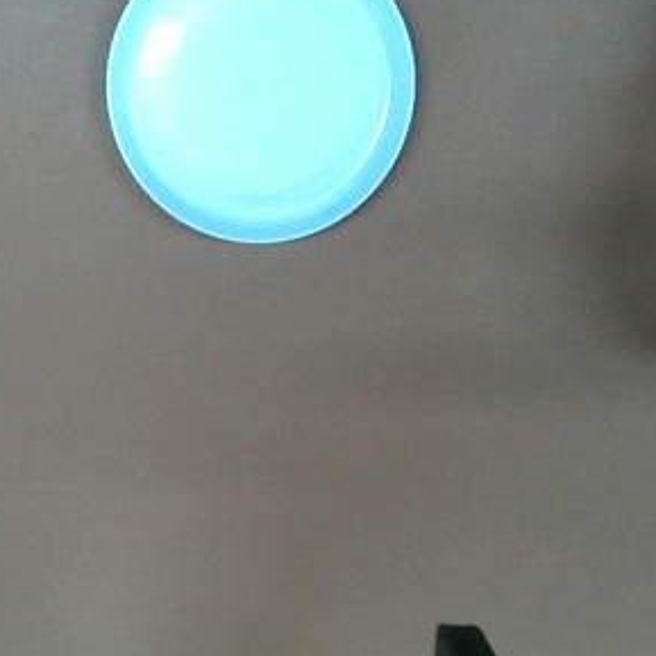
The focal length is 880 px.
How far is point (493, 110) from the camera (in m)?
0.542
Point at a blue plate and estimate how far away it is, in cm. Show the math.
Position in the image: (259, 69)
Edge pixels: (107, 83), (414, 83)
Apparent span = 414 - 107 = 307 px
True span ≈ 18.6 cm
Distance from the camera = focal length * true span / apparent span = 880 * 18.6 / 307 = 53.3 cm
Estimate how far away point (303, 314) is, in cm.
58.4
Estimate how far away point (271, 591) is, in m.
0.639
